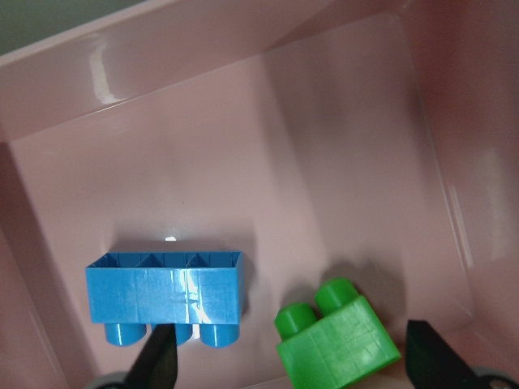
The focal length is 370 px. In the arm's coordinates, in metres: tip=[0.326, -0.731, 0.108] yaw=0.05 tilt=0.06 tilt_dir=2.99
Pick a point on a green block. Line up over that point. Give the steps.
Green block: pixel (328, 352)
Spot straight below the gripper: (288, 267)
Error right in the picture ≈ 0.024 m
Error up in the picture ≈ -0.046 m
Picture right, in the arm's axes = (cos(yaw), sin(yaw)) = (cos(0.05), sin(0.05)) = (0.999, 0.050)
Picture up, in the arm's axes = (-sin(yaw), cos(yaw)) = (-0.050, 0.999)
Move = error right · picture right + error up · picture up = 0.024 · (0.999, 0.050) + (-0.046) · (-0.050, 0.999) = (0.026, -0.045) m
Goal = tip + move = (0.326, -0.731) + (0.026, -0.045) = (0.352, -0.776) m
Distance to move = √(0.026² + (-0.045)²) = 0.052 m
Lined up already (within 0.02 m)? 0.052 ≥ 0.02, so no
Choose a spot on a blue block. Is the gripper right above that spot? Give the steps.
Blue block: pixel (138, 289)
Spot straight below the gripper: (288, 267)
Error right in the picture ≈ -0.093 m
Error up in the picture ≈ -0.004 m
Picture right, in the arm's axes = (cos(yaw), sin(yaw)) = (cos(0.05), sin(0.05)) = (0.999, 0.050)
Picture up, in the arm's axes = (-sin(yaw), cos(yaw)) = (-0.050, 0.999)
Move = error right · picture right + error up · picture up = -0.093 · (0.999, 0.050) + (-0.004) · (-0.050, 0.999) = (-0.093, -0.009) m
Goal = tip + move = (0.326, -0.731) + (-0.093, -0.009) = (0.233, -0.740) m
Distance to move = √((-0.093)² + (-0.009)²) = 0.093 m
Lined up (within 0.02 m)? 0.093 ≥ 0.02, so no
